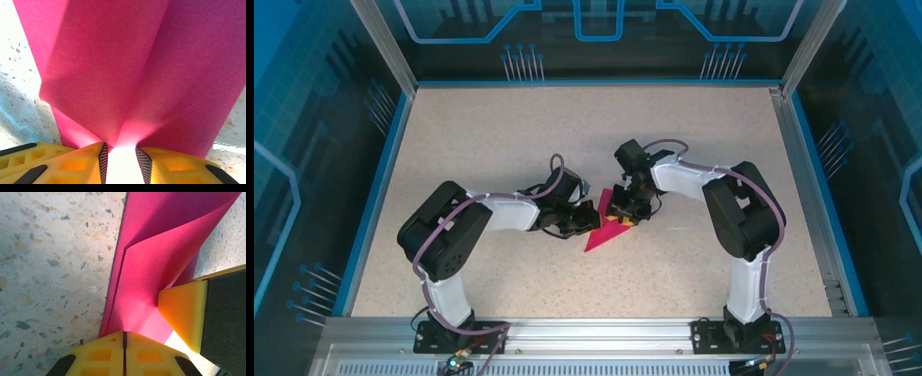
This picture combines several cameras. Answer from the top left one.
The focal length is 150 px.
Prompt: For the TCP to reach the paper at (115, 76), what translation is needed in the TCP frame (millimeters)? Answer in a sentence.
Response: The displacement from the fingertips to the paper at (115, 76) in the end-effector frame is 5 mm to the left, 49 mm up and 4 mm back.

